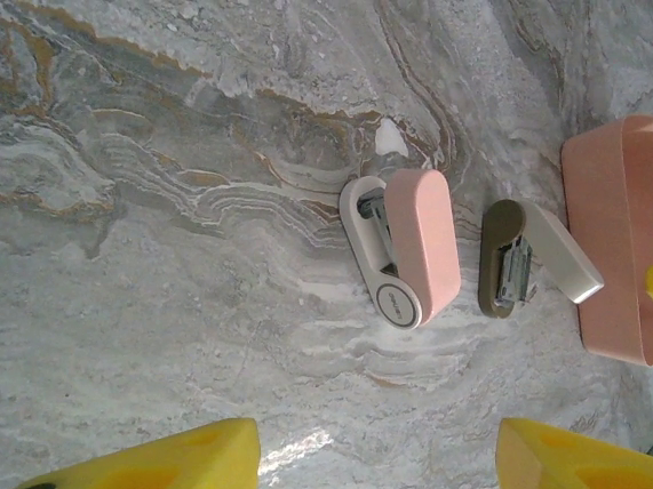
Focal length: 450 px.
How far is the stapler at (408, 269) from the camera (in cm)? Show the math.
Actual size ≈ 6.1 cm
Edges: (390, 179), (420, 325)
Size in pixels = √((420 − 390)² + (325 − 179)²) = 149 px
Distance = focal length × actual size ÷ size in pixels = 450 × 6.1 ÷ 149 = 18.4 cm
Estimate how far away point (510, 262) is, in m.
0.251
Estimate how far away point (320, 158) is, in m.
0.184
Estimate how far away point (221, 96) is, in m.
0.155
